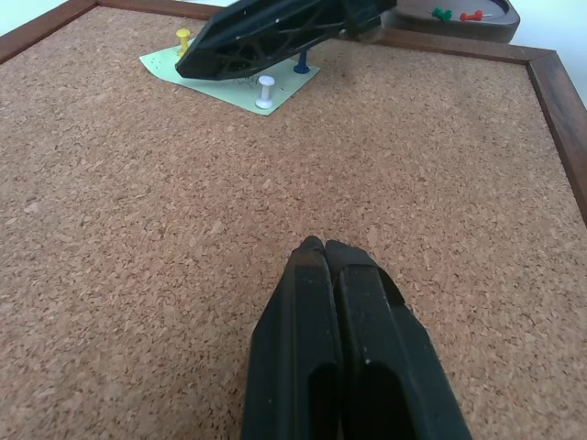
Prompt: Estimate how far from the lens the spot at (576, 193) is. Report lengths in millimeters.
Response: about 128 millimeters

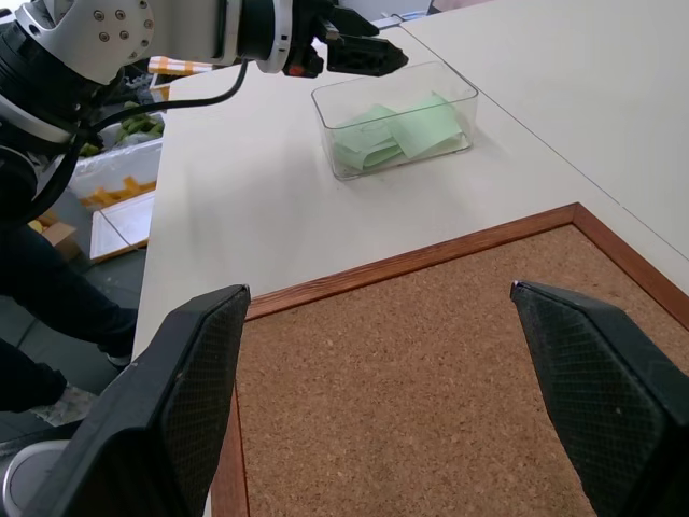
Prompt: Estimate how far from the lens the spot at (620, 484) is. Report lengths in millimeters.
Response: about 64 millimeters

